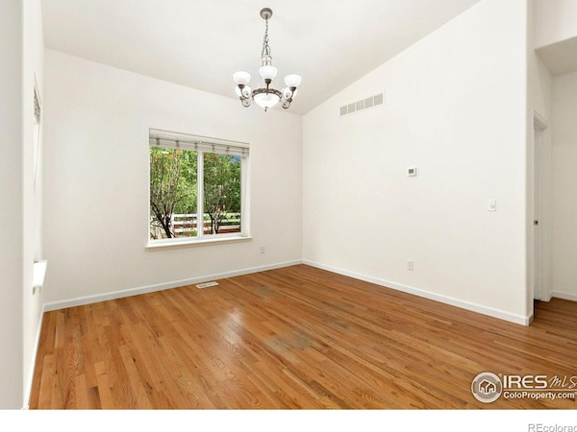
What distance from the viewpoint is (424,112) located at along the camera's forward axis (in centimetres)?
361

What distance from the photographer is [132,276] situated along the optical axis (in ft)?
11.9

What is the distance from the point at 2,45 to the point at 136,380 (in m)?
2.04

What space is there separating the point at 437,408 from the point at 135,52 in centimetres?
436

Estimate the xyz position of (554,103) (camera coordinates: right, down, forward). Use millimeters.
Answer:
(3339, -1421, 3590)

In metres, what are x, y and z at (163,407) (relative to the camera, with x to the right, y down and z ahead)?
(-0.75, 1.15, 1.66)

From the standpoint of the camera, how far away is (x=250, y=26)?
3.06 m

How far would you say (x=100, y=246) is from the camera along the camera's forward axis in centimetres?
340

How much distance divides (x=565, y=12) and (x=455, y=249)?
2593 millimetres

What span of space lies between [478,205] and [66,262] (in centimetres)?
474

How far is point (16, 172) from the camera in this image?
1359mm

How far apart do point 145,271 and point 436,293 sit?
3813 millimetres

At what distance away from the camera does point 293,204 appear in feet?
17.7

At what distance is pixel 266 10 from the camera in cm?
285

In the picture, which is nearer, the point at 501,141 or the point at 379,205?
the point at 501,141

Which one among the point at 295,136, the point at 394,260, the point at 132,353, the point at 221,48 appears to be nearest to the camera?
the point at 132,353

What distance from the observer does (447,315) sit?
3082mm

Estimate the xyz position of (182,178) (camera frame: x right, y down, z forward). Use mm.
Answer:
(-1626, -580, 4210)

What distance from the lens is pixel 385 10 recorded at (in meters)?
3.06

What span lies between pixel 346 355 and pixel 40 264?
9.63ft

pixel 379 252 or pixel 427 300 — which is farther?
pixel 379 252

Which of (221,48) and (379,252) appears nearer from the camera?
(221,48)

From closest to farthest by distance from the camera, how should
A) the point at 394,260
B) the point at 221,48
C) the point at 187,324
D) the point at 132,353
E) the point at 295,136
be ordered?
the point at 132,353 → the point at 187,324 → the point at 221,48 → the point at 394,260 → the point at 295,136
